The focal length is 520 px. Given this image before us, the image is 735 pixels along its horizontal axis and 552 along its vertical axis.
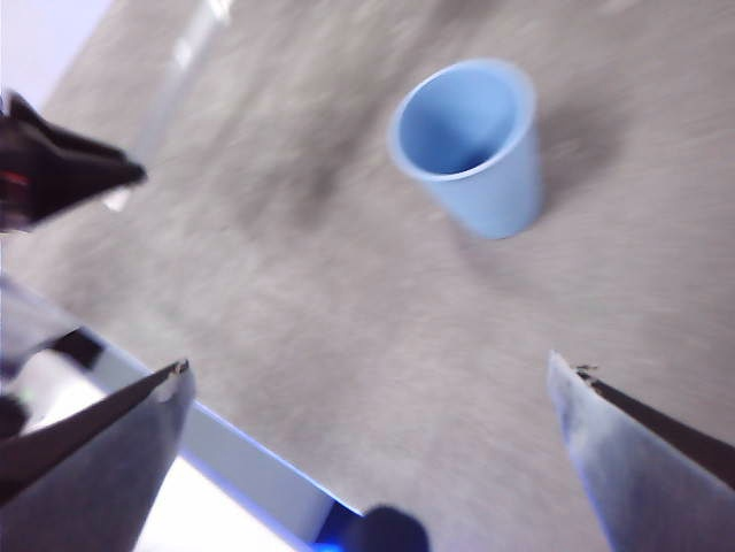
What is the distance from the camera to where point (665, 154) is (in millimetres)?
351

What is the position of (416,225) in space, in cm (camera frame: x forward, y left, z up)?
(41.8, -3.2, 3.9)

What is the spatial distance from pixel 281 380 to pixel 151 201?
293mm

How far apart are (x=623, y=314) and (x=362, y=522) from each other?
23.2 cm

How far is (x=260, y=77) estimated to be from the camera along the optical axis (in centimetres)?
58.3

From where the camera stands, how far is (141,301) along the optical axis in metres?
0.526

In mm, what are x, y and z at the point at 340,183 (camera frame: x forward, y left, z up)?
(471, 33, 83)

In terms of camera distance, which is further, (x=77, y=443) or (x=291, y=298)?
(x=291, y=298)

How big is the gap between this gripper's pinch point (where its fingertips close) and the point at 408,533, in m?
0.065

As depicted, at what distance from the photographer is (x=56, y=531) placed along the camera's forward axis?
0.081 metres

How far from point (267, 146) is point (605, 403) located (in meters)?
0.481

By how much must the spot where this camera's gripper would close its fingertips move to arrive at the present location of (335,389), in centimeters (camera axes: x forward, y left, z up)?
(26.1, 3.1, -6.2)

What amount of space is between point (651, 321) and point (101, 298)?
1.706 feet

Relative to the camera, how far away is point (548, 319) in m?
0.345

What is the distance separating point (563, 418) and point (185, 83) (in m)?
0.649

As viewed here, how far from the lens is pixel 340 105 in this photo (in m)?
0.509

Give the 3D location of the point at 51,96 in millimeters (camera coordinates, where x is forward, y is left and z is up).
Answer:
(793, 497, 272)

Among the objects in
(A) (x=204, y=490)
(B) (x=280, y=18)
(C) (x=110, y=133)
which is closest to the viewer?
(A) (x=204, y=490)

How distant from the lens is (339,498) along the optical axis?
1.187 feet

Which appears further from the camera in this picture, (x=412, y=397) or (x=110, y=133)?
(x=110, y=133)

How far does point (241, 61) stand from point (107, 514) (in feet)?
1.984

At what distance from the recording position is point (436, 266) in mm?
396

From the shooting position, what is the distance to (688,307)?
1.022ft

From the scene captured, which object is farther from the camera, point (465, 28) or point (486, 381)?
point (465, 28)

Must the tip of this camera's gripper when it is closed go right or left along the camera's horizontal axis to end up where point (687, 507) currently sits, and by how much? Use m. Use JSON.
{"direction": "right", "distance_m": 0.052}

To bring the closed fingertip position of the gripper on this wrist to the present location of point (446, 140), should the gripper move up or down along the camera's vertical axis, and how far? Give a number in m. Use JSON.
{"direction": "up", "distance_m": 0.120}

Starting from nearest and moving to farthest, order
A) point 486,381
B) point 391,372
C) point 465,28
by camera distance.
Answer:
point 486,381, point 391,372, point 465,28
